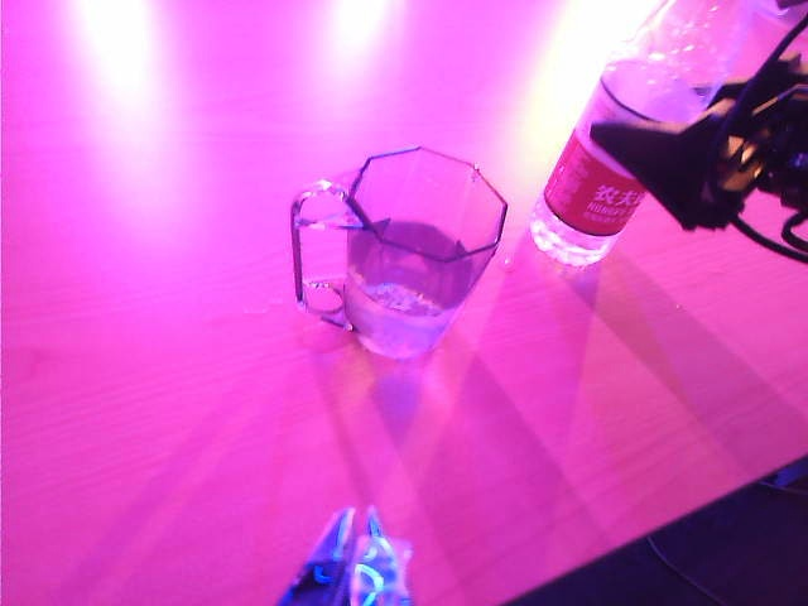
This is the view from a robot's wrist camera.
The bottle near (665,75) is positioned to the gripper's right.
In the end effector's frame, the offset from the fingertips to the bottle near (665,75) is 14.6 cm to the right, 3.6 cm up and 28.0 cm forward.
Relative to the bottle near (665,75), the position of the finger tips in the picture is lower.
